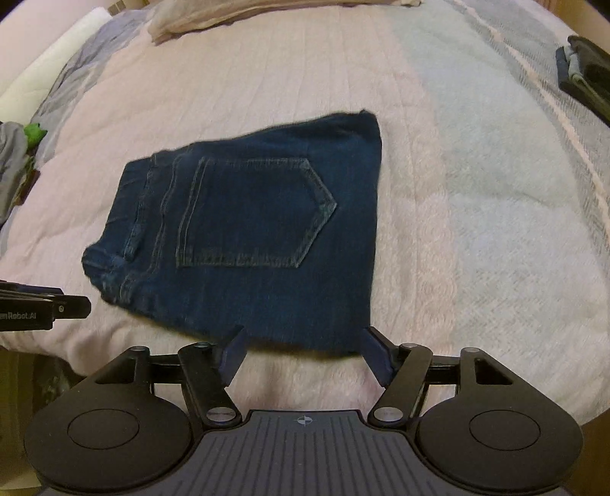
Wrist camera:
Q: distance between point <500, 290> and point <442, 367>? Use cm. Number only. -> 17.8
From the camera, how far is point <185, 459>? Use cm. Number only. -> 4.2
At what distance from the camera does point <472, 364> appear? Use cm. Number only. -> 7.4
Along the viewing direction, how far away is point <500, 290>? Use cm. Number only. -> 20.6
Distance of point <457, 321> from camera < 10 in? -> Yes.
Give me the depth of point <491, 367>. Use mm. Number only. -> 72
